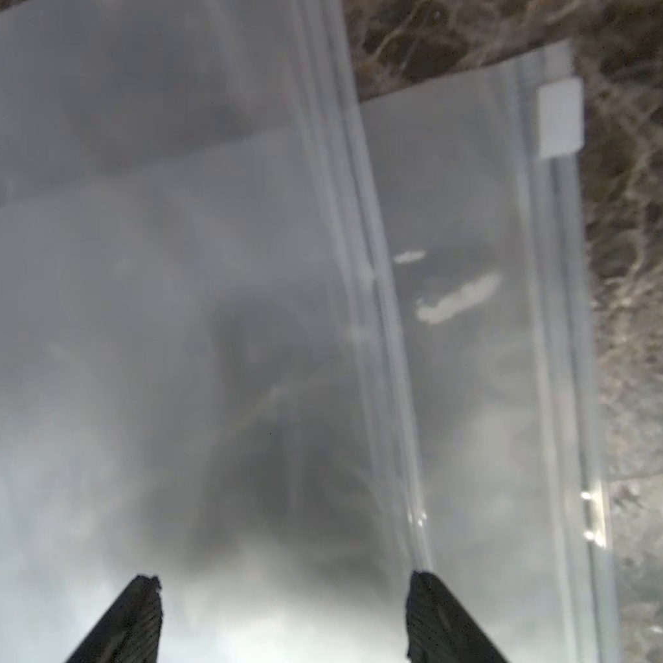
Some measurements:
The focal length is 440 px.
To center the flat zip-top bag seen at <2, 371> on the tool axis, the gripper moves 0.076 m to the left and 0.027 m up.
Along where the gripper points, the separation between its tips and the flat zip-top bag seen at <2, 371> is 0.043 m.
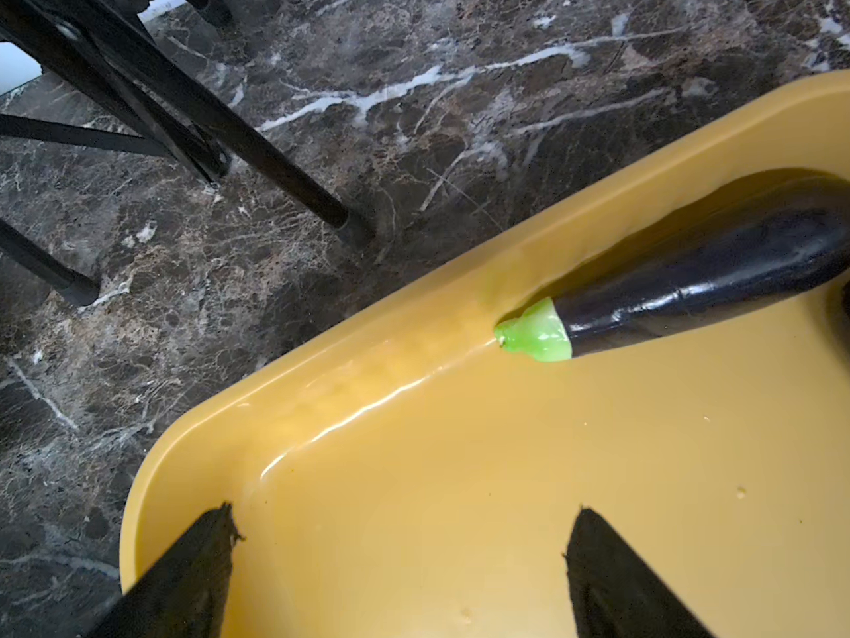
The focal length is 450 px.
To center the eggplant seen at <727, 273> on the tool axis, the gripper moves 0.136 m to the right and 0.007 m up.
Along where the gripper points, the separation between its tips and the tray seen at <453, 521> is 0.085 m.
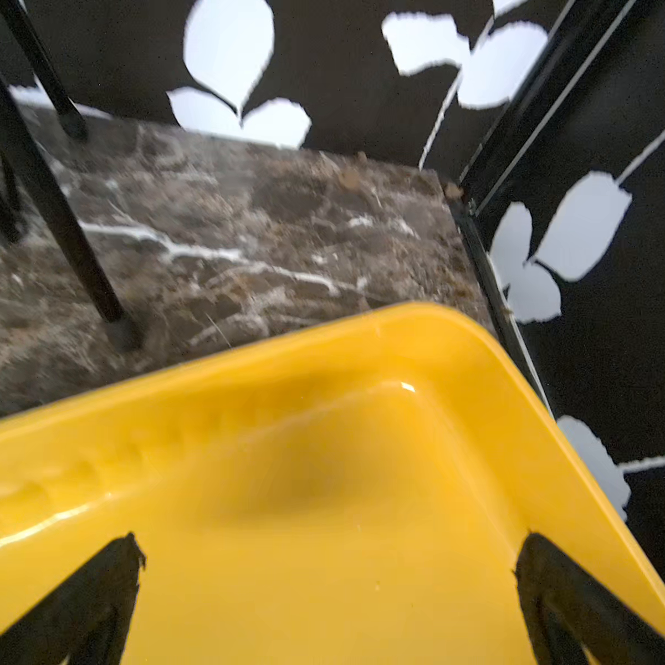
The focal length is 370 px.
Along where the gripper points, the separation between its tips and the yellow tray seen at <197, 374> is 0.082 m.
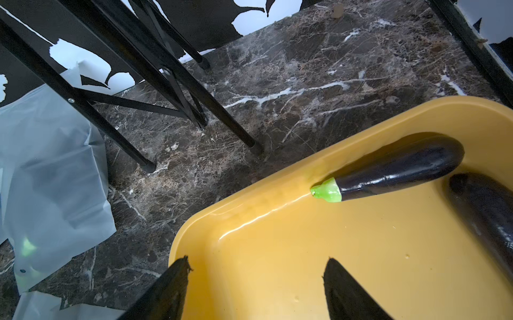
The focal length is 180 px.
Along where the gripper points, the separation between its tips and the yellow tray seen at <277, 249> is 0.104 m.
